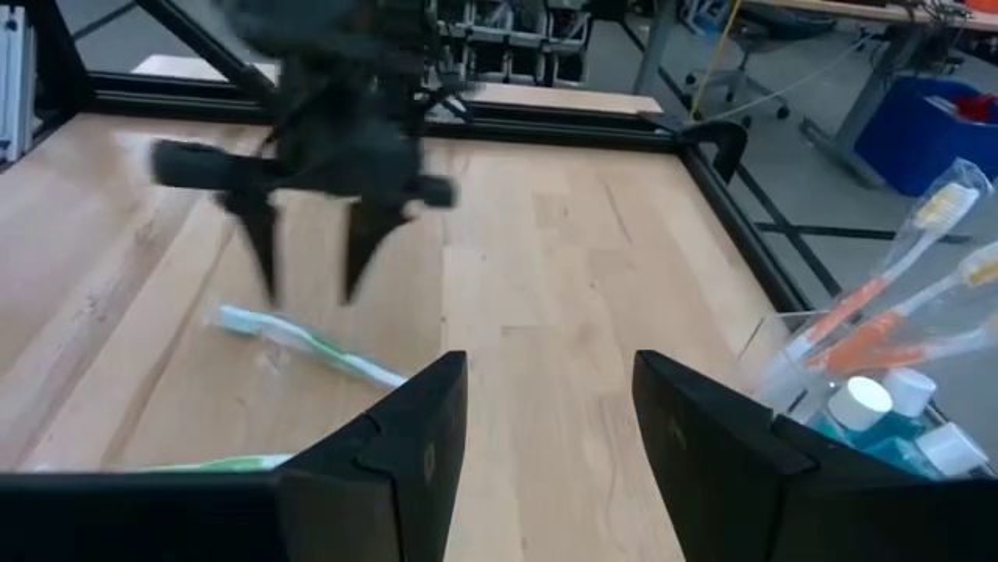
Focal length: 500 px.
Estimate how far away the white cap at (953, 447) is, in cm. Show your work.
True size ≈ 2.2 cm
Endpoints: (935, 466), (966, 435)
Size in pixels = √((966 − 935)² + (466 − 435)²) = 44 px
Depth = focal length × true size / size in pixels = 500 × 2.2 / 44 = 25.0 cm
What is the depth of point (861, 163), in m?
2.591
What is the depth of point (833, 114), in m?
2.955
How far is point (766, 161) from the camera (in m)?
2.591
